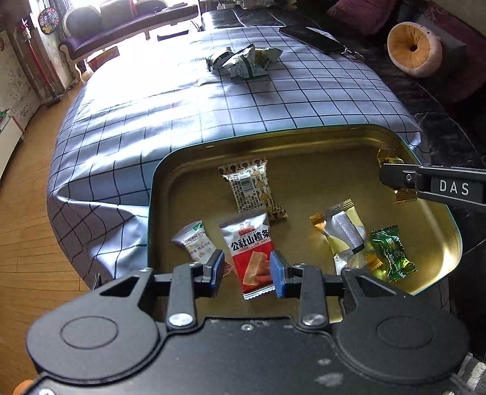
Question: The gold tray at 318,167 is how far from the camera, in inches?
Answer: 10.2 in

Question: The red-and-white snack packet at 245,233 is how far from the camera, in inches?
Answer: 8.2 in

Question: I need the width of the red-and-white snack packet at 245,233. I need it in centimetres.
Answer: 3.8 cm

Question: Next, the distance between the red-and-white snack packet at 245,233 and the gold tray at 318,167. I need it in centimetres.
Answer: 12.1 cm

